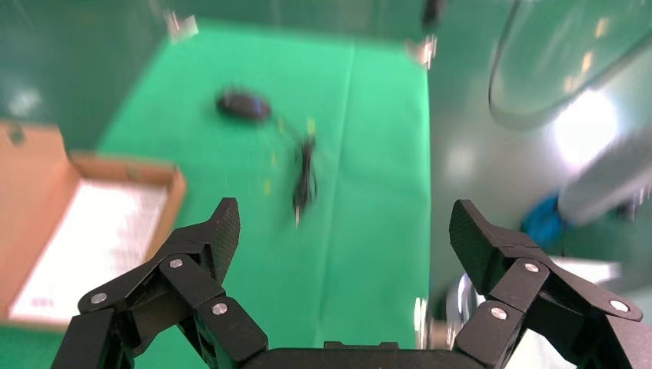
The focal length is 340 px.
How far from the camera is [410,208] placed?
21.28 inches

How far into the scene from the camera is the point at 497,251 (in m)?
0.118

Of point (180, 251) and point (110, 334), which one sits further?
point (180, 251)

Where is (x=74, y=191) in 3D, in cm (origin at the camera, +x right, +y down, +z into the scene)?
(-38.9, 0.4, 51.3)

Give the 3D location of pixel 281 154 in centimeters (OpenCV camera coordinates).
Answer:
(-8.0, -5.9, 58.5)

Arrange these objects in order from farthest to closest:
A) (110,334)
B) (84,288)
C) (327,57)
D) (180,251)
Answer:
(327,57) > (84,288) > (180,251) > (110,334)

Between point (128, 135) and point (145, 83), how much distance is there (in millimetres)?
136

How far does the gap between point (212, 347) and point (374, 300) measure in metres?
0.409

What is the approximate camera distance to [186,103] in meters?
0.638

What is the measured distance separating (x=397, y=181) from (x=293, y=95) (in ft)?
0.886

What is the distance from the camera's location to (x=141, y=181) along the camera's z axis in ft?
1.708

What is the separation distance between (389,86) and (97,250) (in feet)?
1.931

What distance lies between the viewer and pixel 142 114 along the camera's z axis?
24.38 inches

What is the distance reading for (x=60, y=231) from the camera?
1.599 ft

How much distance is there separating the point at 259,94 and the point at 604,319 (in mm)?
648

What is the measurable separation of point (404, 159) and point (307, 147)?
0.174 metres

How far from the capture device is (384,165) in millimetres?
583

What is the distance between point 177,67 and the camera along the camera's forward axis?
692mm

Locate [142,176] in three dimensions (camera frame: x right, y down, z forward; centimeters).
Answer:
(-28.2, -1.9, 51.0)

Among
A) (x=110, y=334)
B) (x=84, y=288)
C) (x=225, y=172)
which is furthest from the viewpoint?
(x=225, y=172)

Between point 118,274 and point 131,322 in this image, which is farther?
point 118,274

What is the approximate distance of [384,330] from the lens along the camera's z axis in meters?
0.443

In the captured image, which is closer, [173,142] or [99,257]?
[99,257]
